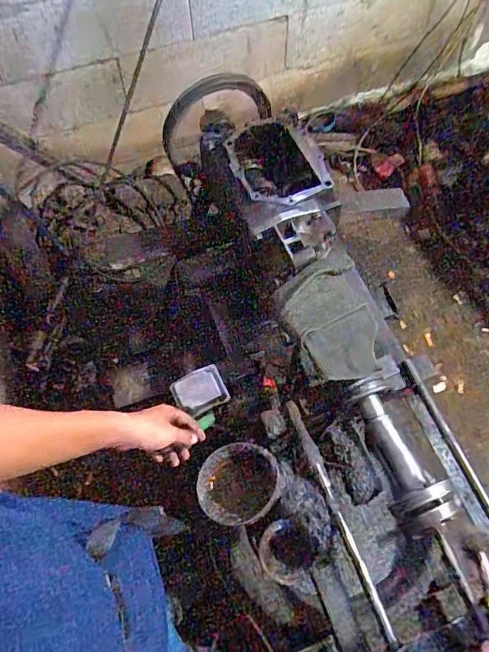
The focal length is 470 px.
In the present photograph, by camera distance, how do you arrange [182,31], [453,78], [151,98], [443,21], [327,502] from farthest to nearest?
[453,78]
[443,21]
[151,98]
[182,31]
[327,502]

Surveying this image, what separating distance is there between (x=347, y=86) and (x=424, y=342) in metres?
1.043

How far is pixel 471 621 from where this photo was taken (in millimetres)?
574

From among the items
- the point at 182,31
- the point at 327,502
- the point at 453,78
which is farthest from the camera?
the point at 453,78

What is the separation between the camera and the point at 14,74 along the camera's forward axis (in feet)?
4.524

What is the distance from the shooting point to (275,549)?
68.4 centimetres

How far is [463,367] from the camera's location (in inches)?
58.73

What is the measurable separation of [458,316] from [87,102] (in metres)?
1.375

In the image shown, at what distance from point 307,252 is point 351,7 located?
1273mm

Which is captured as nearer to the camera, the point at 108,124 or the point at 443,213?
the point at 108,124

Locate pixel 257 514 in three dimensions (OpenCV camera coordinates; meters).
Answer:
(0.018, 0.276, 0.681)

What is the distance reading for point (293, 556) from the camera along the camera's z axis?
0.680 meters

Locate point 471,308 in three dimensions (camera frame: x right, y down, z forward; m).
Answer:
(0.754, -0.059, 1.549)

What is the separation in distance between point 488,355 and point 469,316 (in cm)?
14.0

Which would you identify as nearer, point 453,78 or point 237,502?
point 237,502

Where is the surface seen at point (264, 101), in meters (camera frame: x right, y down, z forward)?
(0.039, -0.436, 0.905)

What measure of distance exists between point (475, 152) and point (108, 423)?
5.460 feet

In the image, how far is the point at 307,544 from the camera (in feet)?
2.202

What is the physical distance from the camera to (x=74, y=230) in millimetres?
1677

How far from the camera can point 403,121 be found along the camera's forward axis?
70.04 inches

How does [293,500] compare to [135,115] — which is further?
[135,115]

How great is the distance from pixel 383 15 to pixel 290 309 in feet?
4.811

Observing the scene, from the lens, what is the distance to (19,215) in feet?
4.762
